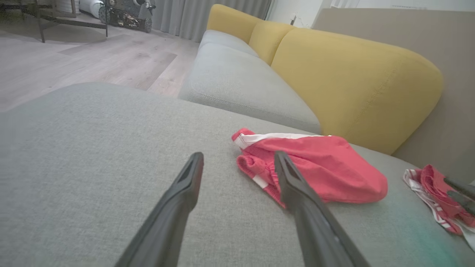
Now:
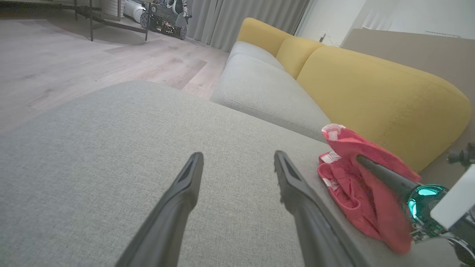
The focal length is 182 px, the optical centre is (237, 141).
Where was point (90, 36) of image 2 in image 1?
[41, 38]
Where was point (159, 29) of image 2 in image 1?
[120, 23]
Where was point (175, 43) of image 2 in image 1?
[140, 37]
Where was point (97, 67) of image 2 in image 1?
[51, 71]
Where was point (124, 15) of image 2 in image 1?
[81, 10]
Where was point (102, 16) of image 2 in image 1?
[54, 14]
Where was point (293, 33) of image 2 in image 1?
[264, 18]
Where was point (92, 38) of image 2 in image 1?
[43, 39]
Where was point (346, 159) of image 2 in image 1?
moved
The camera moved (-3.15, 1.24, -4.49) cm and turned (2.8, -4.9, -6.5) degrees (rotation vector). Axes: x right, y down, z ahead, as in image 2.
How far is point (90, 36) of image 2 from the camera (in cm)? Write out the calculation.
In image 1: (41, 38)
Lens distortion: too large to triangulate
Depth ≈ 157.9 cm
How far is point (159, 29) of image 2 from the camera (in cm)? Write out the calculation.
In image 1: (120, 23)
Lens distortion: too large to triangulate
Depth ≈ 273.5 cm
